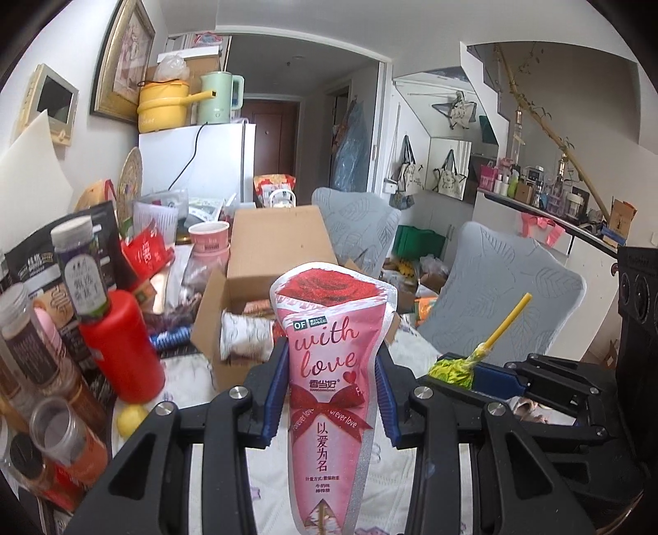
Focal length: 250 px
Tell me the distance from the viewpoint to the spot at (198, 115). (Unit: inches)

31.2 inches

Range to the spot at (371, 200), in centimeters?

82.7 centimeters

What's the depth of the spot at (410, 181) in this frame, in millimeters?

1997 millimeters

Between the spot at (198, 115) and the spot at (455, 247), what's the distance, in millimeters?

2141 millimeters

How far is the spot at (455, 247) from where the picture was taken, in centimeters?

205.1 centimeters

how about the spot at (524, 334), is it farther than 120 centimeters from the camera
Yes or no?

no

